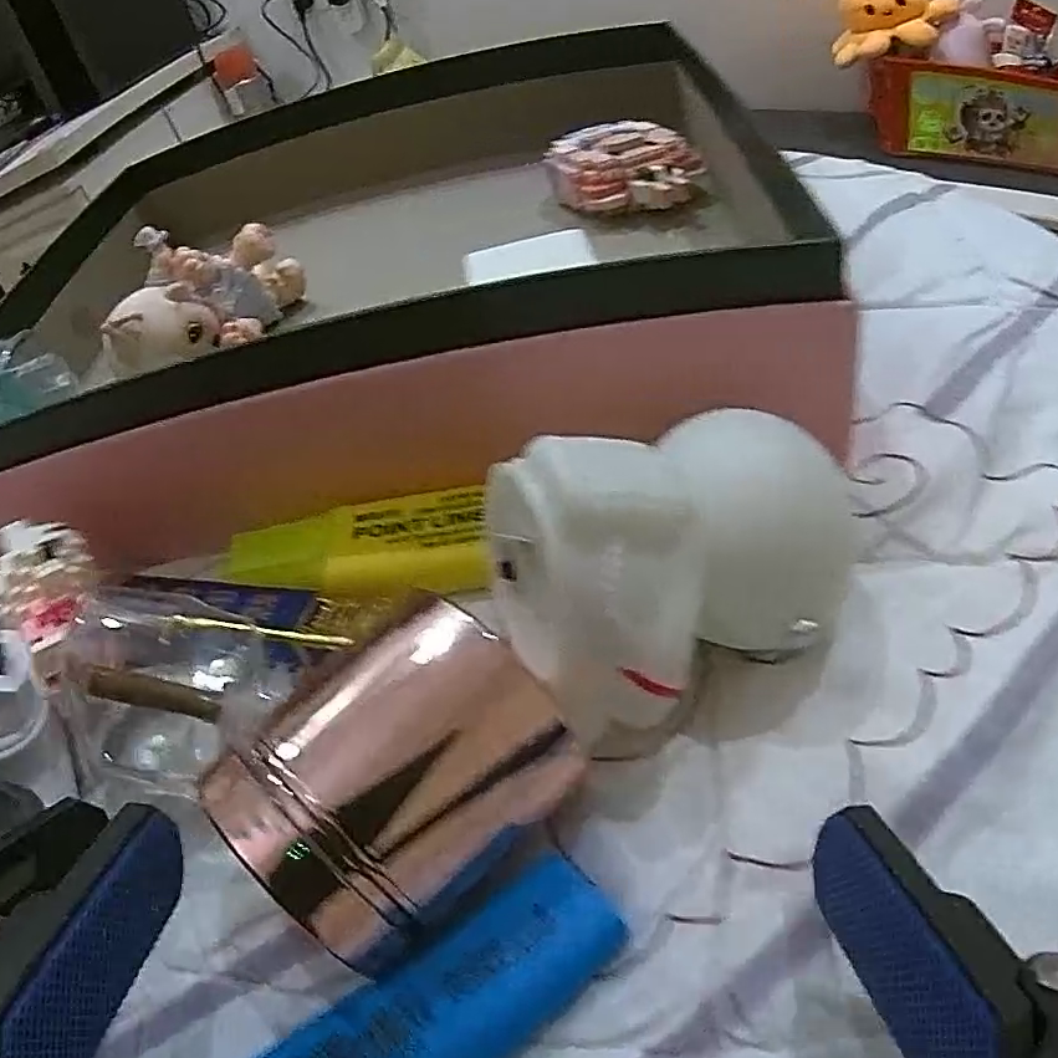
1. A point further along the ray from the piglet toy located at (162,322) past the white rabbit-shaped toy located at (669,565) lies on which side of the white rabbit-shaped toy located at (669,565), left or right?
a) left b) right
b) right
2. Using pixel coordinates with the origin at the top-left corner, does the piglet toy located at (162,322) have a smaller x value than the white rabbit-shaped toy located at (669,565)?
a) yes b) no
a) yes
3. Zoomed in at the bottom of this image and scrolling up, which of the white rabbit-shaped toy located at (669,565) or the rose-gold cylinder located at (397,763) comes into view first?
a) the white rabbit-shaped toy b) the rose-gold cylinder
b) the rose-gold cylinder
